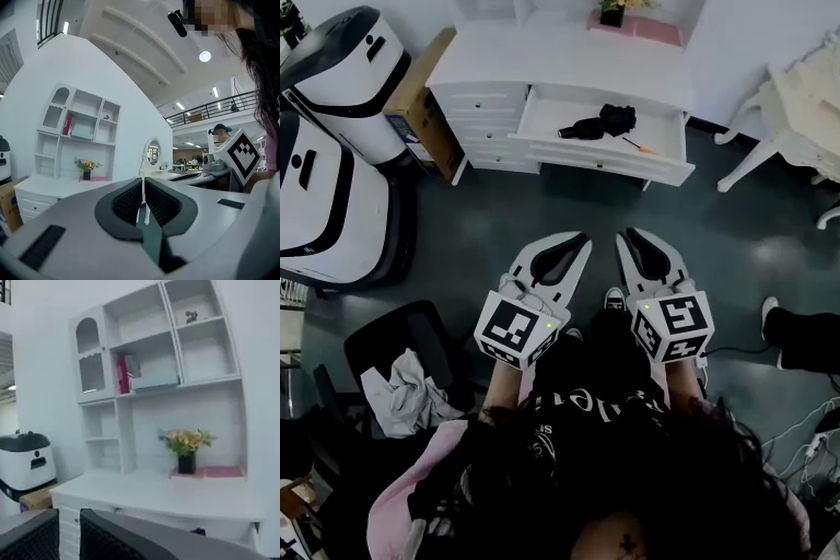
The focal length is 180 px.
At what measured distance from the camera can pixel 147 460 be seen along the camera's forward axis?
53.52 inches

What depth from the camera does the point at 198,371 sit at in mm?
1228

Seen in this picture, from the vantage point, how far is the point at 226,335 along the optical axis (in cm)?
101.1

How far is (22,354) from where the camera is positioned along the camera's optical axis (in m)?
1.770

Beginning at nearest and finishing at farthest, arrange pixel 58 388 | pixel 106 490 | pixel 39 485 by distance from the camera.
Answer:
pixel 106 490 < pixel 39 485 < pixel 58 388

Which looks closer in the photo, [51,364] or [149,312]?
[149,312]

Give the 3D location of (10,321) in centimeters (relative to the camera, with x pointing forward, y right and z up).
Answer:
(181.8, -158.0, 132.1)

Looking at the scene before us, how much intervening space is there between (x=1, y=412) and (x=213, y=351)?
5246 millimetres

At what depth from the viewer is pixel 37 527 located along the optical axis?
76 mm

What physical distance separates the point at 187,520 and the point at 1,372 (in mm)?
4238

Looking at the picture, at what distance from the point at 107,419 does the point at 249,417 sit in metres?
0.955

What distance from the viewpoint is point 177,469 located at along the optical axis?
1.220 meters

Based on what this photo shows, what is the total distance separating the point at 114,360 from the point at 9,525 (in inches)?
47.54

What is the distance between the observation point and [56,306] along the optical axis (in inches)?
60.83

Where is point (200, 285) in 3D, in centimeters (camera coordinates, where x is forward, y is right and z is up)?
(106.5, 43.2, 82.3)

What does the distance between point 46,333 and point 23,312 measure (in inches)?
23.12

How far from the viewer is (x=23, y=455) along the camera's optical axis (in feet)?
3.810

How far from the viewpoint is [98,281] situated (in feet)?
4.494

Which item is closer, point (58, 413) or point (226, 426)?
point (226, 426)

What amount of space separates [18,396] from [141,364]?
4.907ft

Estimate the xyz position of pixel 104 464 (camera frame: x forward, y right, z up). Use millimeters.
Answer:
(1455, -267, -361)

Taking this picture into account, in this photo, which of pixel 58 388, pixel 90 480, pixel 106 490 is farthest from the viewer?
pixel 58 388

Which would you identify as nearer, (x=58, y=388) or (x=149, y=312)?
(x=149, y=312)
